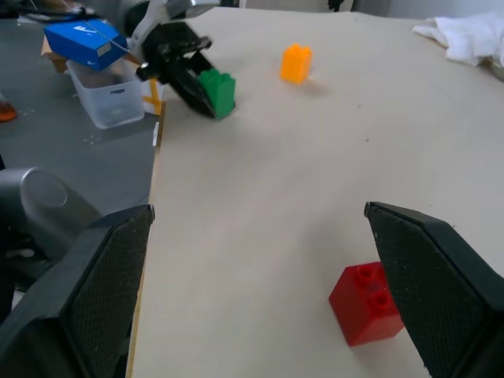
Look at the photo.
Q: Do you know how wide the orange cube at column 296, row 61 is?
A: 0.036 metres
